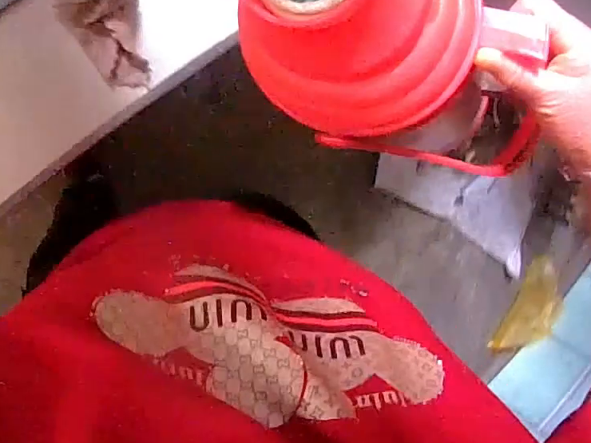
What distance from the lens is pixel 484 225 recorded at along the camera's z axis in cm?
189.5

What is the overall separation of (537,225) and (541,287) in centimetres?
29.7

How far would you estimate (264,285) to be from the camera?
0.936 feet

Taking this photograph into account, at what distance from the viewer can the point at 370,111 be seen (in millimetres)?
251

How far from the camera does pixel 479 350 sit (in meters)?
2.12

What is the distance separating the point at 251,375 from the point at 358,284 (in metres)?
0.11

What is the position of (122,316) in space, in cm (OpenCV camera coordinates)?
(-8.2, 4.6, 22.2)

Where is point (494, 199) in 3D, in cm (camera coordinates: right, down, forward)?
(81.9, -8.3, 188.6)

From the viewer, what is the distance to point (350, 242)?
160.7 cm

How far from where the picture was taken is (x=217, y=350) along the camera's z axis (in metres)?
0.23

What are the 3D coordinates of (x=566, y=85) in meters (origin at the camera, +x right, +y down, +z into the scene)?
(0.161, -0.075, 0.246)

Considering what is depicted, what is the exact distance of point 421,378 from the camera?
242 millimetres

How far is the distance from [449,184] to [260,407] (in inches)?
63.28

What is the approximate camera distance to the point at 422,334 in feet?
0.90

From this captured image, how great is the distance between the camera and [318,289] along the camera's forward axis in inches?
11.37
